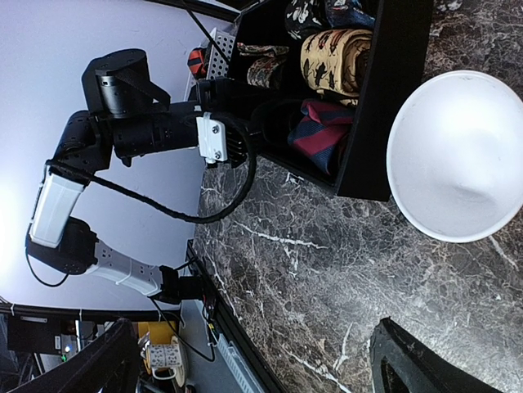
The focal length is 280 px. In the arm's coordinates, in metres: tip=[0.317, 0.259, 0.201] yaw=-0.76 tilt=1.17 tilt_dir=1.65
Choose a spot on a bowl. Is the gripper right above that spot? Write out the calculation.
Bowl: at (454, 149)
Spot straight below the gripper: (455, 282)
Offset right in the image ≈ 0.020 m
Offset up in the image ≈ 0.106 m
Image right, in the arm's axes = (cos(yaw), sin(yaw)) = (cos(-0.76), sin(-0.76)) = (0.725, -0.689)
Image up, in the arm's axes = (-sin(yaw), cos(yaw)) = (0.689, 0.725)
Move = offset right * image right + offset up * image up = 0.020 * (0.725, -0.689) + 0.106 * (0.689, 0.725) = (0.088, 0.063) m
Target = tip + move = (0.317, 0.259) + (0.088, 0.063) = (0.405, 0.322) m
Distance to move = sqrt(0.088^2 + 0.063^2) = 0.108 m
Lined up (within 0.02 m)? 0.108 >= 0.02, so no
